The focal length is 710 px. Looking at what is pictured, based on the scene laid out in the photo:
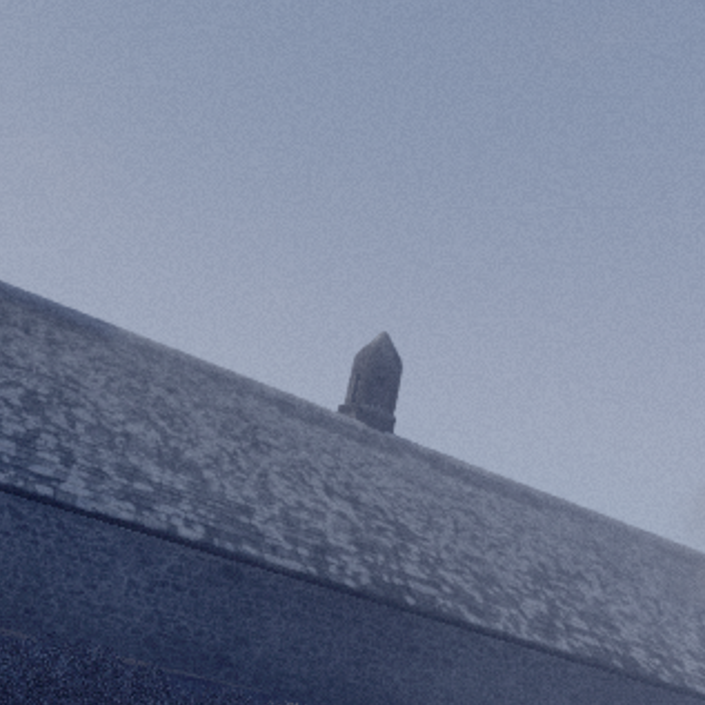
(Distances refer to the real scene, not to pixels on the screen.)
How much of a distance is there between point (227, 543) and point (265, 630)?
92.1 inches

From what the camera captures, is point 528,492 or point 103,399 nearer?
point 103,399

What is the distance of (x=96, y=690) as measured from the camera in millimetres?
9758

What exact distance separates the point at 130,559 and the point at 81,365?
6616 millimetres

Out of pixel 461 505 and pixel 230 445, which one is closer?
pixel 230 445

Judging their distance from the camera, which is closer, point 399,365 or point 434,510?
point 434,510

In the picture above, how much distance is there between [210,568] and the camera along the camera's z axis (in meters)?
17.6

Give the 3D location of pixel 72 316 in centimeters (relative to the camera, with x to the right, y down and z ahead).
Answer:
(-945, -112, 2261)

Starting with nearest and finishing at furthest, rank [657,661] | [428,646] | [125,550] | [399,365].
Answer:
[125,550] < [428,646] < [657,661] < [399,365]

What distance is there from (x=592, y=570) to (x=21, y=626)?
2160 cm

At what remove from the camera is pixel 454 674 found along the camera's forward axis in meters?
21.1

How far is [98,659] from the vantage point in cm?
1199

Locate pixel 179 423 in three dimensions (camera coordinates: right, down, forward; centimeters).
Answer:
(-530, 219, 2103)

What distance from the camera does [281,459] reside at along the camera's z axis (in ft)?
75.3

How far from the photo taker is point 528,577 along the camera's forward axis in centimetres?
2603

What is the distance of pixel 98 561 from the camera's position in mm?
16125

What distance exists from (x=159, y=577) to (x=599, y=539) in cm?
2152

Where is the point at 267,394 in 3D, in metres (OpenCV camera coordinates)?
(-3.25, 1.60, 26.30)

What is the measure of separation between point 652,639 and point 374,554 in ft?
38.2

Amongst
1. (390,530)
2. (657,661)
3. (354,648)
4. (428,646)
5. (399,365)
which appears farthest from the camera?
(399,365)

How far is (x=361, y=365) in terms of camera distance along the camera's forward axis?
29773mm

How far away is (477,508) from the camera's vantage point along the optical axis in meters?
28.6

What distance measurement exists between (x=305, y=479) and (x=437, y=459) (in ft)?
28.7
